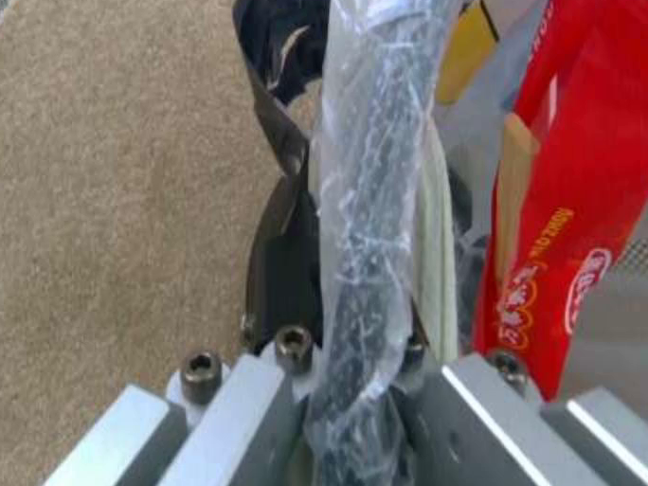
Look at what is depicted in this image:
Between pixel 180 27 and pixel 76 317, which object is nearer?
pixel 76 317

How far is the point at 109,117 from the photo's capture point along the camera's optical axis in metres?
0.370

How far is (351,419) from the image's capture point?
0.096 metres

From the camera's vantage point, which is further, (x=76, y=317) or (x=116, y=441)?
(x=76, y=317)

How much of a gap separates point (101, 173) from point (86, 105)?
0.165 ft

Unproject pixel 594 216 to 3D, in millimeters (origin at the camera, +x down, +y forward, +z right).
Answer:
(-6, 147, 80)

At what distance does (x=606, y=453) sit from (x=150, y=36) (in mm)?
413

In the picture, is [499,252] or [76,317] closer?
[499,252]

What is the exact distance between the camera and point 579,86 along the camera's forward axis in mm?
126

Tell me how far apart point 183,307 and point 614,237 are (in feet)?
0.910

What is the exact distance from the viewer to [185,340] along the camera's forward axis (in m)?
0.339

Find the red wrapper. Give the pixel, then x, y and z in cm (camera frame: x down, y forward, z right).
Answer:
[594,201], at (-0.9, 14.3, 7.8)

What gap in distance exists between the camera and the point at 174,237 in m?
0.357

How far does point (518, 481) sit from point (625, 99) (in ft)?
0.296

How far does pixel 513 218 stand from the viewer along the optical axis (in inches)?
5.95

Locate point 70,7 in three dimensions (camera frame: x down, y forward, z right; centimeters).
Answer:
(-15.9, 38.8, -22.7)

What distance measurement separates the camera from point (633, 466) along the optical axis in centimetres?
7.5

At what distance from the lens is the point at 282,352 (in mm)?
100
